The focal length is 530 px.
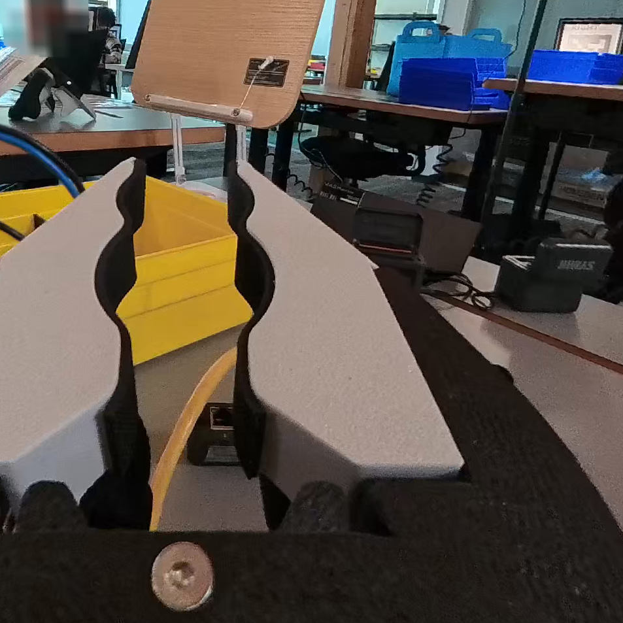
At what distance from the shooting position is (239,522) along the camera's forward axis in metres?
0.32

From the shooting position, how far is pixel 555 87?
164.1 cm

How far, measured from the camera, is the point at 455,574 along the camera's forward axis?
0.199ft

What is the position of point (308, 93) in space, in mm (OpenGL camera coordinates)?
(-20, 954, -2197)

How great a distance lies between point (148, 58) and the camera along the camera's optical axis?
817mm

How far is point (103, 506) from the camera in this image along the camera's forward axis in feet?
1.00

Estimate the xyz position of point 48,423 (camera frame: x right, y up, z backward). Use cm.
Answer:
(-3.4, -1.4, -6.6)

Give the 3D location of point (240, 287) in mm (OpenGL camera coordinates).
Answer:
(-16, 6, -112)

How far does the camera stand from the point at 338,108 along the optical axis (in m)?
2.37

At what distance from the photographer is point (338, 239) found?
4.17 inches

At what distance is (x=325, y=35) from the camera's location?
4.42m

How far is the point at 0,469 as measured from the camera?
0.06 m
